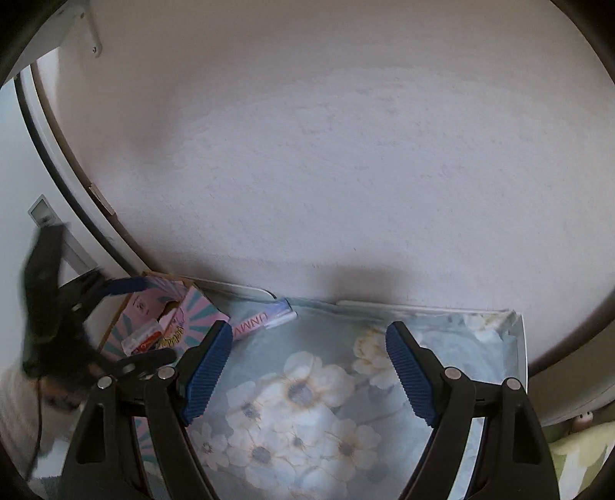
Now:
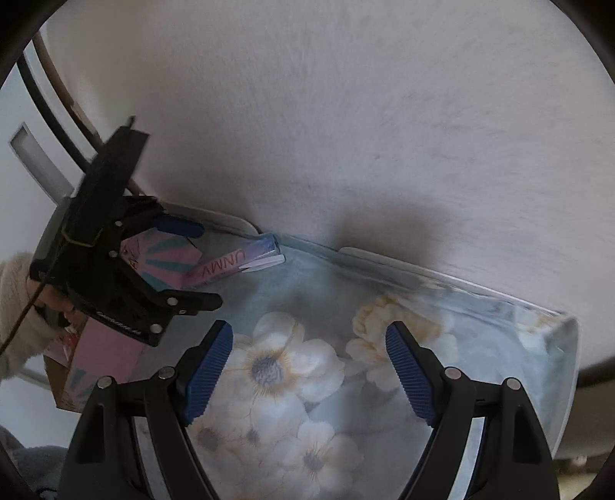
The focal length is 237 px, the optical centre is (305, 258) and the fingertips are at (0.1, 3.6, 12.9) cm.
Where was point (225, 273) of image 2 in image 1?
[253, 330]
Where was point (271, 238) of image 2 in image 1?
[285, 301]
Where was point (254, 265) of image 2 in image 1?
[275, 322]
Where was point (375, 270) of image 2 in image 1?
[362, 312]
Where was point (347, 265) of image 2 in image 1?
[343, 312]
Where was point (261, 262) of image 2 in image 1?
[280, 319]
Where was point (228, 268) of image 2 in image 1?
[256, 327]
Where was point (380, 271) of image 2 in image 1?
[366, 312]
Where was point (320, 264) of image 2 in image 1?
[324, 315]
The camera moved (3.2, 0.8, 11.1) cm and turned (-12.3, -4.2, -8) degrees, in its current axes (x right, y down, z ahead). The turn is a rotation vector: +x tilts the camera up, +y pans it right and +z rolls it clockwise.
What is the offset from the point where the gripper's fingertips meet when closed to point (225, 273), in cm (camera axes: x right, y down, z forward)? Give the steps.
Same point in image 1: (253, 330)
Lens distortion: small
Corrected for the turn = (253, 330) rotated by (12.3, 4.2, 8) degrees = (267, 270)
Parallax in x = 267 - 225 = 42 px
Pixels from centre = 267 - 305 = -38 px
Depth = (focal length * move right - pixels from centre * move ahead) / parallax = (237 * 3.2 - (-38) * 11.1) / 42 = (758.4 - (-421.8)) / 42 = 1180.2 / 42 = 28.1 cm
Right of the camera ≈ -9.9 cm
Down from the camera ≈ 1.8 cm
Offset = (right, down, depth) - fingertips = (-9.9, 1.8, 28.1) - (0.1, 3.6, 12.9) = (-10.0, -1.8, 15.2) cm
Between the fingers? no
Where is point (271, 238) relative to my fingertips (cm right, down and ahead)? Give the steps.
Same point in image 1: (285, 301)
Lens distortion: small
Corrected for the turn = (285, 301) rotated by (12.3, 4.2, 8) degrees = (300, 248)
Parallax in x = 300 - 271 = 29 px
Pixels from centre = 300 - 305 = -5 px
Depth = (focal length * move right - pixels from centre * move ahead) / parallax = (237 * 3.2 - (-5) * 11.1) / 29 = (758.4 - (-55.5)) / 29 = 813.9 / 29 = 28.1 cm
Right of the camera = (x - centre x) * depth / focal length = (271 - 305) * 28.1 / 237 = -4.0 cm
Down from the camera = (y - centre y) * depth / focal length = (238 - 258) * 28.1 / 237 = -2.4 cm
Offset = (right, down, depth) - fingertips = (-4.0, -2.4, 28.1) - (0.1, 3.6, 12.9) = (-4.1, -6.0, 15.2) cm
Between the fingers? no
